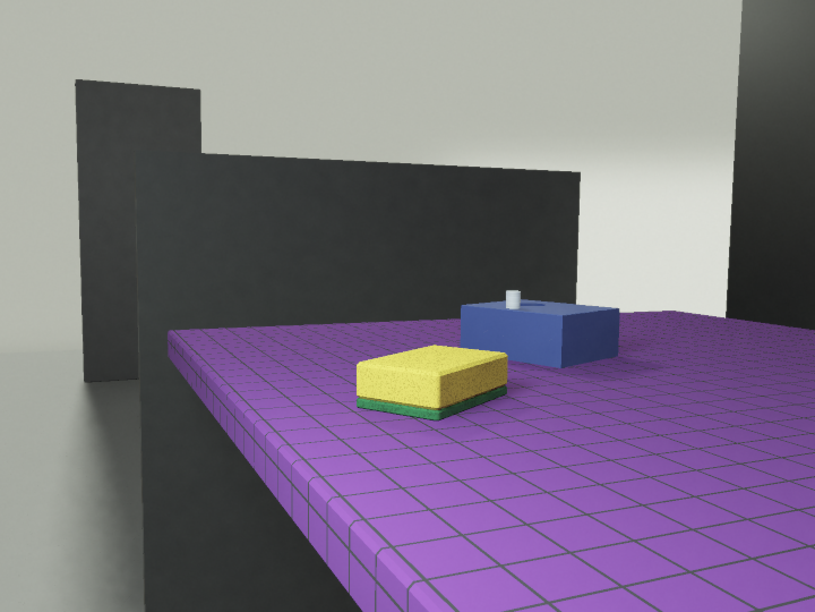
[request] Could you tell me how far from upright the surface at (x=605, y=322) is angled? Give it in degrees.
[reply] 0
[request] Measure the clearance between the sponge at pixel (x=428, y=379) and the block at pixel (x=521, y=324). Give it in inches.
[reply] 4.5
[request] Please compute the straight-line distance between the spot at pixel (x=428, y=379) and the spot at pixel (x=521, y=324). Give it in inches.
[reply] 8.6
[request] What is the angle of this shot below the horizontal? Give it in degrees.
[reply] 6
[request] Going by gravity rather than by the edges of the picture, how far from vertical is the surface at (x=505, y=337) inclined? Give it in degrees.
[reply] 0
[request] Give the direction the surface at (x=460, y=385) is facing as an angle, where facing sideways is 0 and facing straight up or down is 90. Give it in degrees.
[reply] 0
